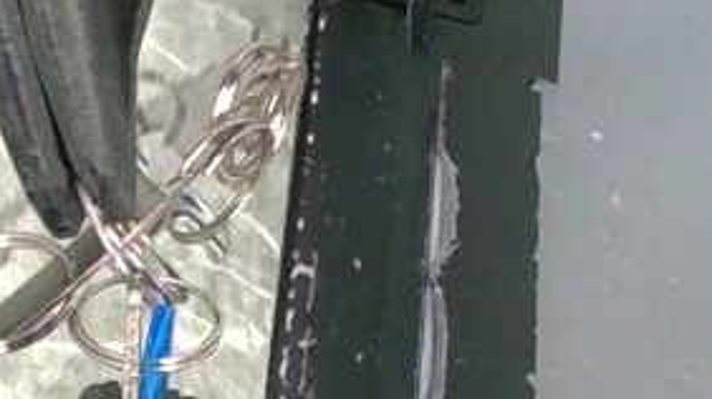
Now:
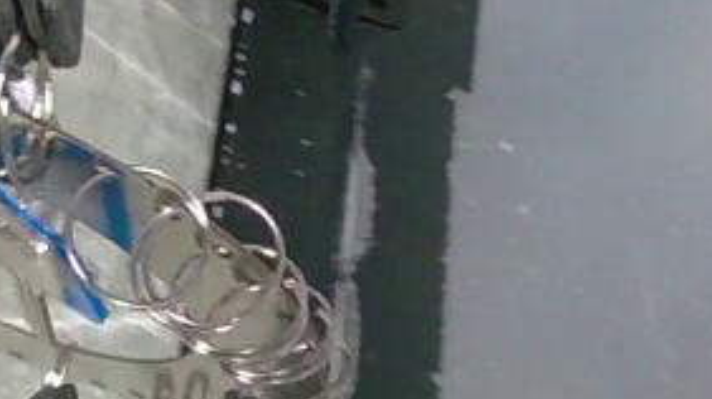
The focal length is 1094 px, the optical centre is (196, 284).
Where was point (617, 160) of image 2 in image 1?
out of view
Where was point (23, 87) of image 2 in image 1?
moved
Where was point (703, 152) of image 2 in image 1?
out of view
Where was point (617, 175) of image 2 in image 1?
out of view
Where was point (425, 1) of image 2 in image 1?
out of view
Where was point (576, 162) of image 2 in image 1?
[672, 146]
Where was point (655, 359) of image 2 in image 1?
out of view
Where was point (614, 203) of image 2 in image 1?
out of view
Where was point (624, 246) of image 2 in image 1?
out of view
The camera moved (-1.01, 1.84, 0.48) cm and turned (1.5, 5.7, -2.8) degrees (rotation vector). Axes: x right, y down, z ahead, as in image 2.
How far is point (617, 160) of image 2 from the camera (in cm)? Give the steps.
In image 1: out of view, so can't triangulate
Estimated depth: about 56.3 cm
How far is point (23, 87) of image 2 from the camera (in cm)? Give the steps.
In image 1: it moved, so can't triangulate
Estimated depth: about 15.5 cm
